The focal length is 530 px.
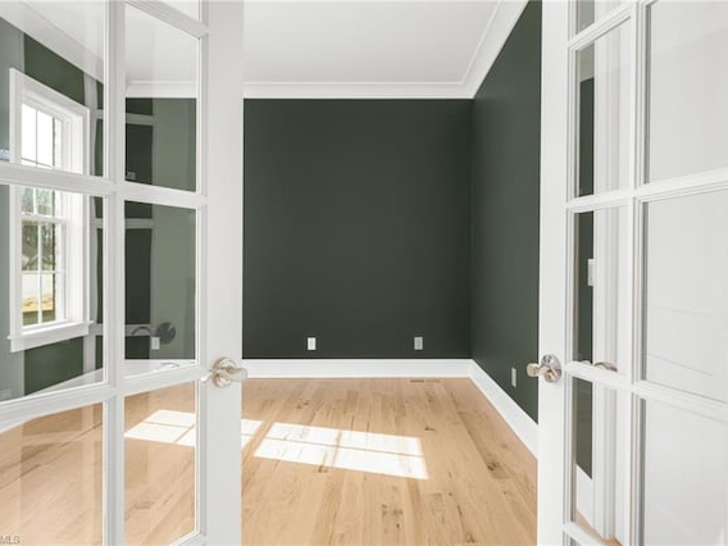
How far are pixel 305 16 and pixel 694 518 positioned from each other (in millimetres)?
4087

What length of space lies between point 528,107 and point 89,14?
3012mm

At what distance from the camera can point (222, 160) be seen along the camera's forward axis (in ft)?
3.91

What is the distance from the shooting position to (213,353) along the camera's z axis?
1.20 m

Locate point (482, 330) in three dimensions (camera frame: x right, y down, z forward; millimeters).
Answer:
(1115, 536, 4967)

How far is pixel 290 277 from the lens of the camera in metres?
5.55

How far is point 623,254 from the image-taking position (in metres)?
1.00

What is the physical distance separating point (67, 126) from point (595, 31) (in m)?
1.04

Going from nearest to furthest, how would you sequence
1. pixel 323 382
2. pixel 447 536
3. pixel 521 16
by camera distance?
pixel 447 536
pixel 521 16
pixel 323 382

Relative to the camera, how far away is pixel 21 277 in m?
0.90

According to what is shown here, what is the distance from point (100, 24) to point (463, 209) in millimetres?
4803

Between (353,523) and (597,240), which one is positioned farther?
(353,523)

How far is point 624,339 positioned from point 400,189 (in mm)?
4636

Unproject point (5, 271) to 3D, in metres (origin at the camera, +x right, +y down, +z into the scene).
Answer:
(-0.57, 0.00, 0.86)

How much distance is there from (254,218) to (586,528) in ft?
15.8

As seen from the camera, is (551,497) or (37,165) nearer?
(37,165)

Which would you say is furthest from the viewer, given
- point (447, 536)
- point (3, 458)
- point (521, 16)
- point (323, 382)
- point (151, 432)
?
point (323, 382)

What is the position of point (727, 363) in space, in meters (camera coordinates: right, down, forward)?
(0.53, 0.13, 0.76)

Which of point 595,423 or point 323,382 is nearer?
point 595,423

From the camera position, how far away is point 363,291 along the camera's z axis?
5556 mm

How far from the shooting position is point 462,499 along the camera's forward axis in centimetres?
259

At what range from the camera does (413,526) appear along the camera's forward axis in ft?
7.63

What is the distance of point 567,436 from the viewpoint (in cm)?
118
